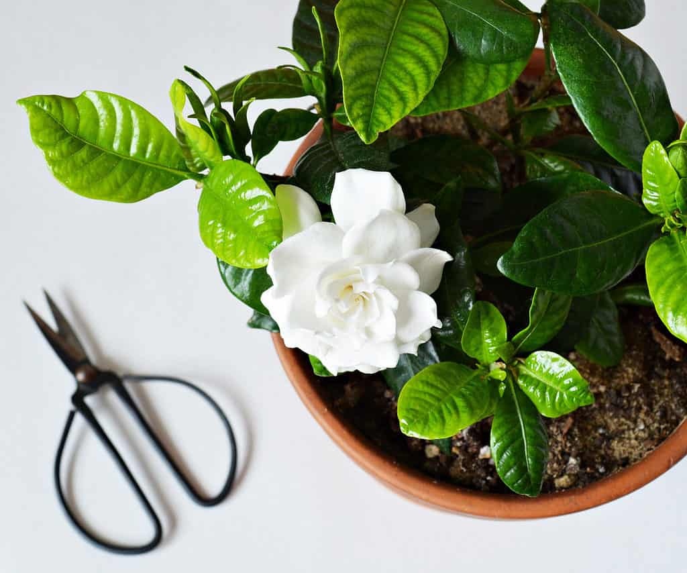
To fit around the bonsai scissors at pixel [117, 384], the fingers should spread 103 millimetres.
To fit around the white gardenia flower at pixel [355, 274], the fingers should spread 77 millimetres.
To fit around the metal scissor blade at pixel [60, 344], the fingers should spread 9 millimetres.
